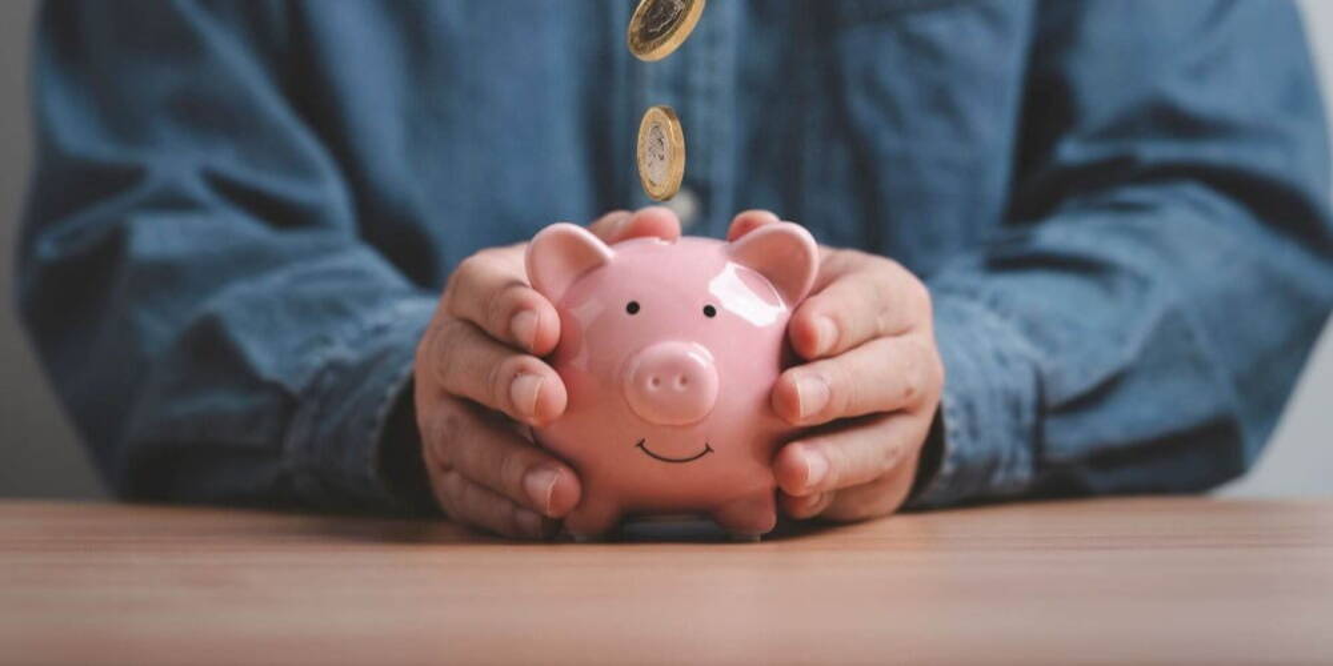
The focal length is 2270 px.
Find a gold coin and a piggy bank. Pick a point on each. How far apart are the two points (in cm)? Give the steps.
Gold coin: at (661, 153), depth ≈ 66.1 cm
Piggy bank: at (671, 369), depth ≈ 60.6 cm
Difference across the image ≈ 6.2 cm
Depth difference = 66.1 − 60.6 = 5.5 cm
Total distance = √(difference across the image² + depth difference²) = √(6.2² + 5.5²) = 8.3 cm
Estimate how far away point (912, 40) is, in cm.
92.4
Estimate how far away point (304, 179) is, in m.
0.885
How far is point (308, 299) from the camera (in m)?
0.803
